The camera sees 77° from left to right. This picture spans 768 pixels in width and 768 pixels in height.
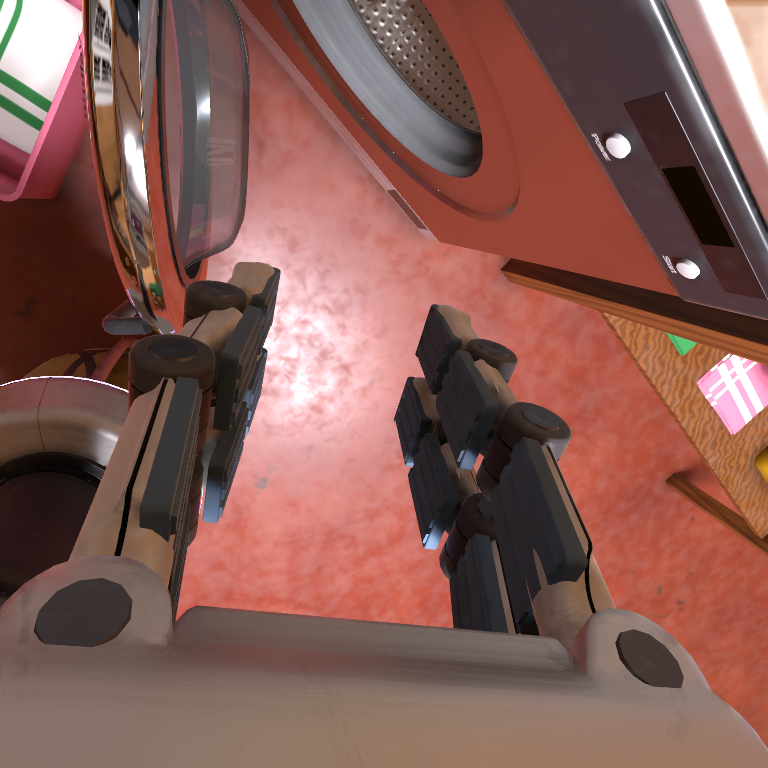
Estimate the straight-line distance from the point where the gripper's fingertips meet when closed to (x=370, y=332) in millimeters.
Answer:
961

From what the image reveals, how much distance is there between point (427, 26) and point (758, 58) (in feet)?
2.204

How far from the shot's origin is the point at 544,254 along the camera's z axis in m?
0.556

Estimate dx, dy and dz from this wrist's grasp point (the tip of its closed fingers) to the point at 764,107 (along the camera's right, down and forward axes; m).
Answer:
(0.184, -0.123, 0.070)

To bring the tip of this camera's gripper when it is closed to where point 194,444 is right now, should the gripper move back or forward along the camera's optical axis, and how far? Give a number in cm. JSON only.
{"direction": "back", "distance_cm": 6.5}

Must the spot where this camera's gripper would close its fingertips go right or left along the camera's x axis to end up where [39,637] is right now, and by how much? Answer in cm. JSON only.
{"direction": "left", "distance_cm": 1.8}

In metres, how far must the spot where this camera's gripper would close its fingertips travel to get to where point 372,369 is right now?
0.986

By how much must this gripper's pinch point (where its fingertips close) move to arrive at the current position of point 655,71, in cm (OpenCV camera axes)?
(14.7, -15.3, 9.1)

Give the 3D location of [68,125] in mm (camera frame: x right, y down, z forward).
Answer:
(-512, -419, 784)

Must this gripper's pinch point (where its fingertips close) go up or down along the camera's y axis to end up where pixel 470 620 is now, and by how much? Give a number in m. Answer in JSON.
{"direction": "down", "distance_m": 0.050}

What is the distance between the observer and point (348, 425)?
117.0cm

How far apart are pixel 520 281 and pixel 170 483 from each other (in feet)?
3.530

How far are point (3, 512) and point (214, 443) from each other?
1.943 feet

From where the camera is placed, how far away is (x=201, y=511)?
116.3 centimetres

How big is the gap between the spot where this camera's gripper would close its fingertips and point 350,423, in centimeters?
102.8

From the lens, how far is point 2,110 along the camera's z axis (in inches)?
32.16

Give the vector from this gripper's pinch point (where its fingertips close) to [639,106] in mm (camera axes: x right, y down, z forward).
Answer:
(152, -150, 116)

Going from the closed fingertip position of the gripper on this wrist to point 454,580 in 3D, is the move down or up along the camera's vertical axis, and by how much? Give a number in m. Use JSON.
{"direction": "down", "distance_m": 0.048}

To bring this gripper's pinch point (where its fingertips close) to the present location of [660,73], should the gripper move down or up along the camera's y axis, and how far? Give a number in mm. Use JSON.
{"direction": "up", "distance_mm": 151}

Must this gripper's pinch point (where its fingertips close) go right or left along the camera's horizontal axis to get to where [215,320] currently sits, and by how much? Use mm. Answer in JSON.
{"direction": "left", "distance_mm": 25}
